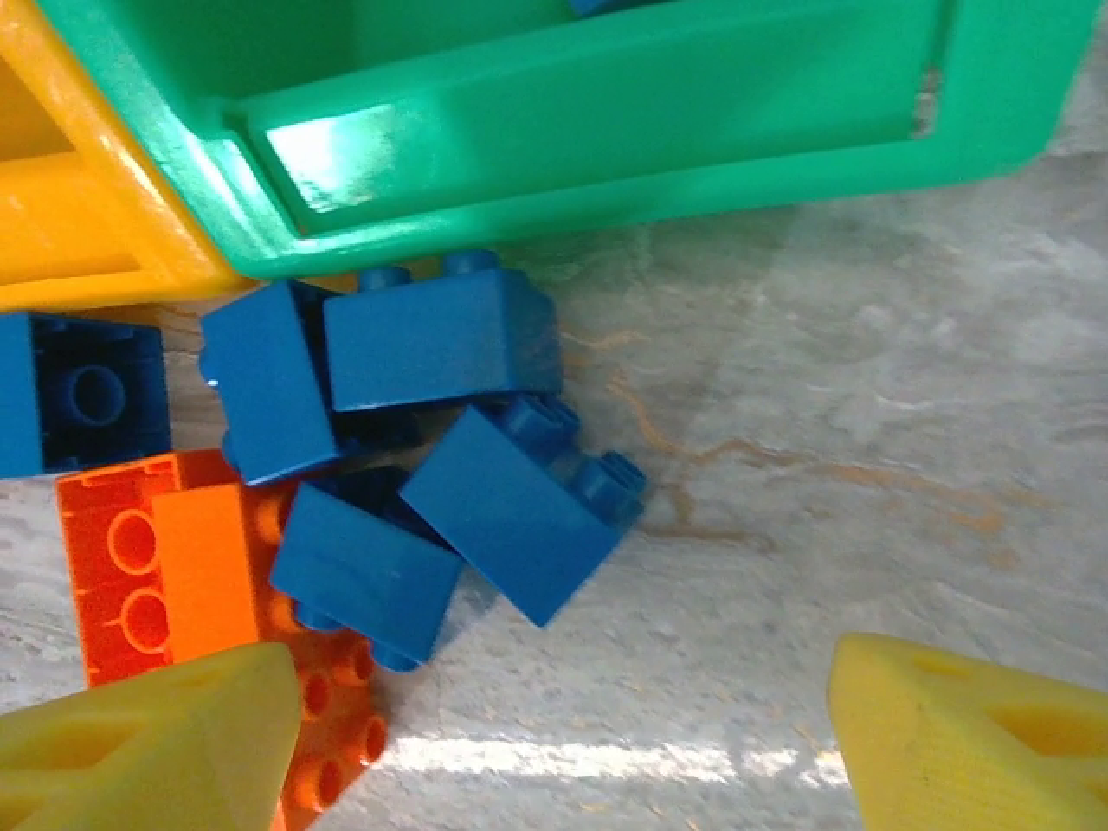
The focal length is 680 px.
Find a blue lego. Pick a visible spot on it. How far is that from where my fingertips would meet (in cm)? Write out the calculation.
Where the fingertips would meet: at (563, 672), depth ≈ 9.3 cm
Blue lego: at (532, 509), depth ≈ 10.3 cm
Ahead = object depth - fingertip depth = 10.3 - 9.3 = 1.0 cm
Right of the fingertips ≈ -0.5 cm
Down from the fingertips ≈ -2.1 cm
Straight-line distance = sqrt(ahead^2 + right^2 + down^2) = sqrt(1.0^2 + (-0.5)^2 + (-2.1)^2) = 2.4 cm
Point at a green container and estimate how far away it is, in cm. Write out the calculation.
Position in the image: (336, 134)
Edge pixels: (141, 139), (1048, 139)
Apparent size = 1048 - 141 = 907 px
True size ≈ 12.0 cm
Distance from the camera = focal length * true size / apparent size = 680 * 12.0 / 907 = 9.0 cm
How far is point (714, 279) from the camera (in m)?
0.13
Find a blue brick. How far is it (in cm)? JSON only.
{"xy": [471, 333], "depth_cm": 10.4}
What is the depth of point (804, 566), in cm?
12.2
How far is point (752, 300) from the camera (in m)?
0.12
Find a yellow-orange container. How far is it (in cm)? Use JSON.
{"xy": [97, 232], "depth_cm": 11.3}
